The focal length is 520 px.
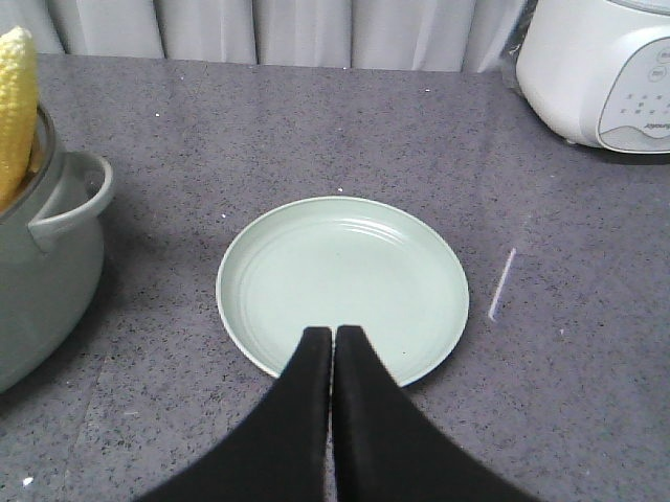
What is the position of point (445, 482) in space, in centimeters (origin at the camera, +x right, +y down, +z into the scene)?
(1.3, 2.9, 6.2)

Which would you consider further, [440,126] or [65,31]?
[65,31]

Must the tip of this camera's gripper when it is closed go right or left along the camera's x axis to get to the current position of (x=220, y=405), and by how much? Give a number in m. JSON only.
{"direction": "left", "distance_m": 0.079}

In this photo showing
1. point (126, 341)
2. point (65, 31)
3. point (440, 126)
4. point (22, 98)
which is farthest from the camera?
point (65, 31)

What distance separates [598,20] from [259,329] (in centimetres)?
43.1

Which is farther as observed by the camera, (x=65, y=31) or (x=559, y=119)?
(x=65, y=31)

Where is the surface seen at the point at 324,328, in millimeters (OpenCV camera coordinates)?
(-2, 21, 116)

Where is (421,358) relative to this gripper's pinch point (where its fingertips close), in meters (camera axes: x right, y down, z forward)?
(0.062, 0.058, 0.254)

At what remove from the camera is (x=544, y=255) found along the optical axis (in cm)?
48.1

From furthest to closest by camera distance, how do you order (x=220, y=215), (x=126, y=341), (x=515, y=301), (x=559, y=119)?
(x=559, y=119) > (x=220, y=215) > (x=515, y=301) > (x=126, y=341)

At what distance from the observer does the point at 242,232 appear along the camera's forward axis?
44.0 cm

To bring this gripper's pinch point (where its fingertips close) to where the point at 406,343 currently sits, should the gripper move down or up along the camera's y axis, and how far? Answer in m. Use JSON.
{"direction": "down", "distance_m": 0.052}

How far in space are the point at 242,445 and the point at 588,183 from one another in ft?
1.871

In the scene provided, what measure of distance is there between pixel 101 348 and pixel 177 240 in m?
0.119

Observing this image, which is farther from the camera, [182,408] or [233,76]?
[233,76]

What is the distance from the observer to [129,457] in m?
0.334

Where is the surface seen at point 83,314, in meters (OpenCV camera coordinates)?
(-0.182, 0.057, 0.377)

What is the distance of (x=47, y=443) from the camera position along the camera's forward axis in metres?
0.337

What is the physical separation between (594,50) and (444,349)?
1.143 feet

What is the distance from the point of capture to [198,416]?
0.355 meters

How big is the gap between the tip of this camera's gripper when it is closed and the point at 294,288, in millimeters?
307

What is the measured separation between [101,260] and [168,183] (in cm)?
14.8

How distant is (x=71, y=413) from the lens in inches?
13.87

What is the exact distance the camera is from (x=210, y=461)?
6.6 centimetres

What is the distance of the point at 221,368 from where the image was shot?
38.1cm

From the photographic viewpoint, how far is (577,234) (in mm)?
502

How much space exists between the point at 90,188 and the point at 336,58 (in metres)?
0.439
